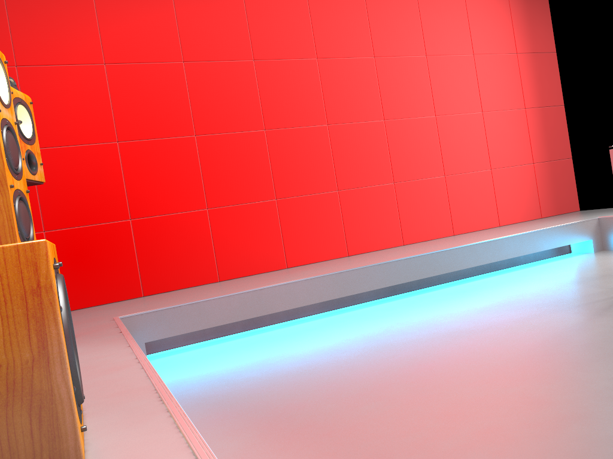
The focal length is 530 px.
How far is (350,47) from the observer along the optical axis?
4077mm

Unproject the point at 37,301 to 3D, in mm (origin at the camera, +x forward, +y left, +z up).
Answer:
(806, 408, -109)

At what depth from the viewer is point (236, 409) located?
5.69ft

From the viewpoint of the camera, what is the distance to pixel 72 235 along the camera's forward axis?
3241 mm

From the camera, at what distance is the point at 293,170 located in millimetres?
3842

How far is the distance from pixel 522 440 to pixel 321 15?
3498mm

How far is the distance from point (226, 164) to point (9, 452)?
9.74ft

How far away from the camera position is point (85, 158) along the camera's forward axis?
10.8 ft

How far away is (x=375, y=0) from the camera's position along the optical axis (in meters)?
4.19

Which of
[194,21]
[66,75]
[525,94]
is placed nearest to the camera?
[66,75]

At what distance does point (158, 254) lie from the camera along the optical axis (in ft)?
11.3

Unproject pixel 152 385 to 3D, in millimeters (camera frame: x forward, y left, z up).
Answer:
(1235, 359, -364)

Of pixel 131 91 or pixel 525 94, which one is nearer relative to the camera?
pixel 131 91

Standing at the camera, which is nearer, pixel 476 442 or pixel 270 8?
pixel 476 442

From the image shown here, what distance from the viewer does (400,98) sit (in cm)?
424

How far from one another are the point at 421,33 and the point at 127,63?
7.71ft

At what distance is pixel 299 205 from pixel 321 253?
0.39 meters

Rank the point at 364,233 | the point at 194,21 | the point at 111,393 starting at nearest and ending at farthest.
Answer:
the point at 111,393 → the point at 194,21 → the point at 364,233

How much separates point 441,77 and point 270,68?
4.97 ft

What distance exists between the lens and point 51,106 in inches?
127

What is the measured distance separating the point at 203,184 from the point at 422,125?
188 cm

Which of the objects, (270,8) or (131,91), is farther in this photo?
(270,8)

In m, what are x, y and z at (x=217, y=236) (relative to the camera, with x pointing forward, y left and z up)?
(3.59, 0.61, -0.05)
